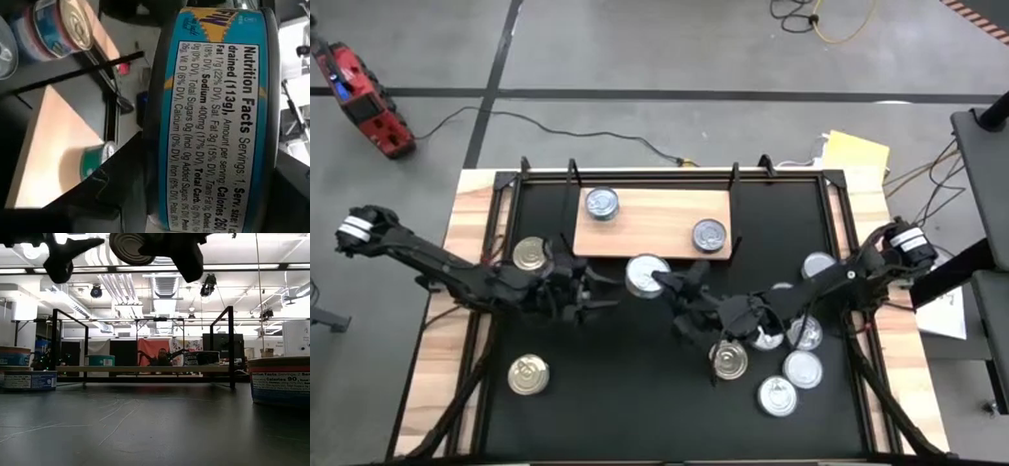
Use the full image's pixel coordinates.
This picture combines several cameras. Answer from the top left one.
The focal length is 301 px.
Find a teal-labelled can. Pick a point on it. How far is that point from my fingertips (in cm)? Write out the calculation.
Where the fingertips would meet: at (199, 147), depth ≈ 10.9 cm
Teal-labelled can: at (217, 116), depth ≈ 8.2 cm
Ahead = object depth − fingertip depth = 8.2 − 10.9 = -2.7 cm
Right of the fingertips ≈ 0.2 cm
Down from the fingertips ≈ -1.3 cm
Total distance = √(ahead² + right² + down²) = √((-2.7)² + 0.2² + (-1.3)²) = 3.0 cm
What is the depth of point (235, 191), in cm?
8.4
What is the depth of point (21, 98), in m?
0.392
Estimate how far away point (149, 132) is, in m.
0.086
